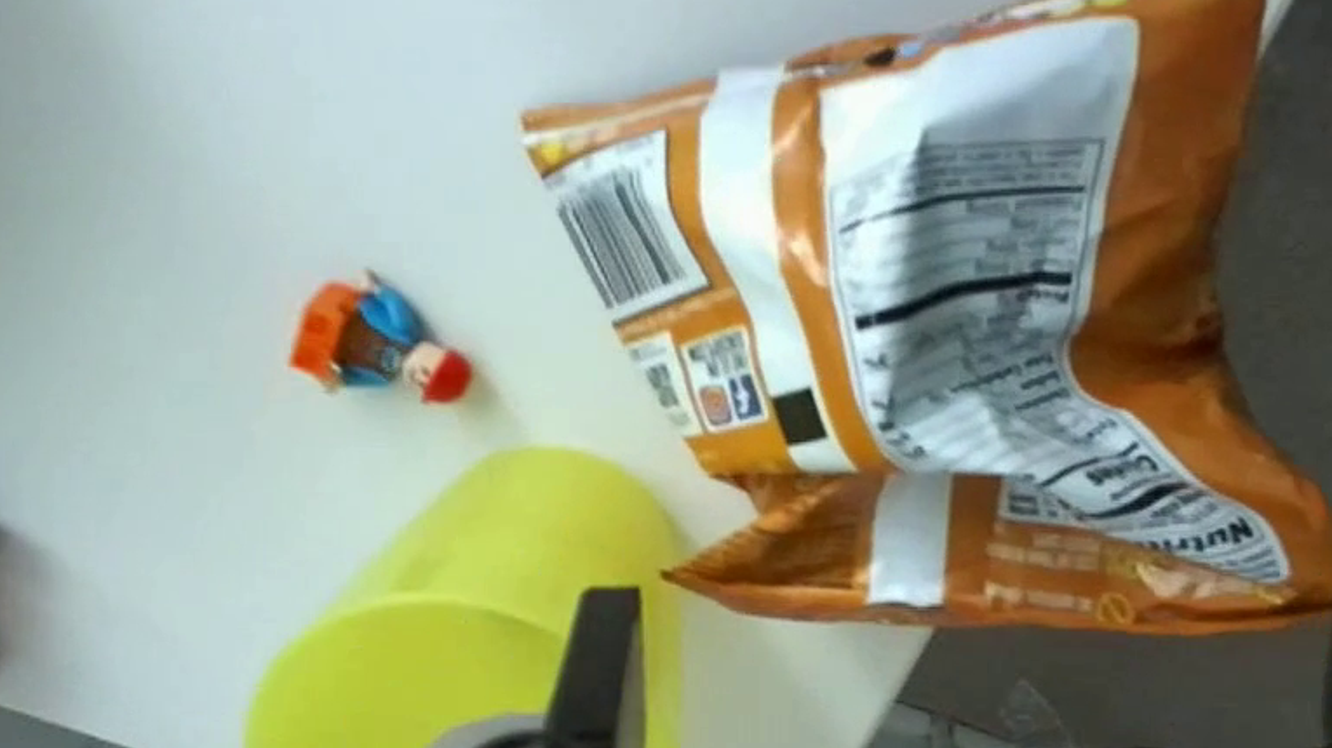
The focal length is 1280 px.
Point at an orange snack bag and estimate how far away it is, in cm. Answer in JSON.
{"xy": [895, 223], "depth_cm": 20.4}
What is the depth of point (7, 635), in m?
0.32
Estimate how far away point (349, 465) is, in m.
0.29
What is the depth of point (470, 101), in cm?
25.0
